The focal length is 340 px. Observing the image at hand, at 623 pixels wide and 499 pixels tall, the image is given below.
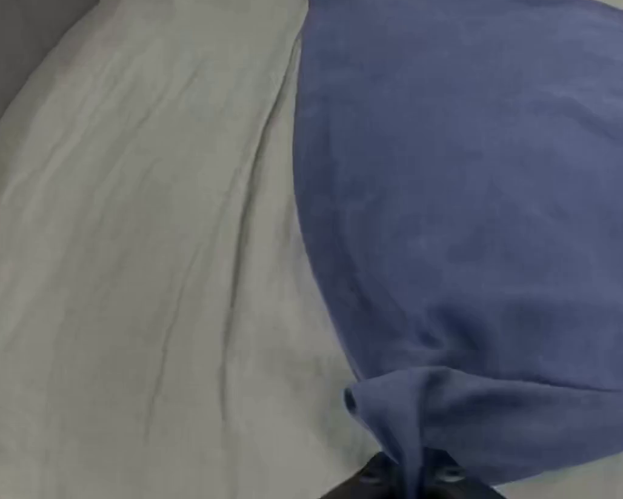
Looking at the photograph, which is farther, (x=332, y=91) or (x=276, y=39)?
(x=276, y=39)

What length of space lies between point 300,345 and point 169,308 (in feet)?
0.243

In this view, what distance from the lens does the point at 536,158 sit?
0.165m

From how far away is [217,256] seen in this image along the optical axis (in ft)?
0.578

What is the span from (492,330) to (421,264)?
44 millimetres

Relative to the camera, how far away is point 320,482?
0.121m

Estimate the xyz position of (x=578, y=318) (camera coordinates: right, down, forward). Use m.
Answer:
(0.125, 0.029, 0.126)

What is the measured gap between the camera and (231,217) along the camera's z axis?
185 millimetres

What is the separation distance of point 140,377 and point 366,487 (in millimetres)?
132

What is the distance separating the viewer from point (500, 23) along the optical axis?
235mm

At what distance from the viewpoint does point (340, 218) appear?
0.171m

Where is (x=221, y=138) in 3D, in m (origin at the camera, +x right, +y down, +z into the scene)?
(-0.060, -0.071, 0.216)

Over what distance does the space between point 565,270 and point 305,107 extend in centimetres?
17.8

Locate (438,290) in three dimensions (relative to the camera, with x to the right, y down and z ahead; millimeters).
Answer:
(56, 17, 143)

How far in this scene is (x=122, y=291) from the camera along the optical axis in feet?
0.600

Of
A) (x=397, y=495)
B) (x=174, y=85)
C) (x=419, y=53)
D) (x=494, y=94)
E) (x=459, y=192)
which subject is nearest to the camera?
(x=397, y=495)

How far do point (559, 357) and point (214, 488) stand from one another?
0.562 ft

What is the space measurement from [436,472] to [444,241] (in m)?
0.106

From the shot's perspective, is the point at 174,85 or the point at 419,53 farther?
the point at 174,85

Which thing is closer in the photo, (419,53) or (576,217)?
(576,217)

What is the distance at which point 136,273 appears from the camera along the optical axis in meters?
0.186

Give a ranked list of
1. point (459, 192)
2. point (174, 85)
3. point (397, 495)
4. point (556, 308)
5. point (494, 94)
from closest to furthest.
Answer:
point (397, 495) < point (556, 308) < point (459, 192) < point (494, 94) < point (174, 85)

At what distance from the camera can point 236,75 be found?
0.249m
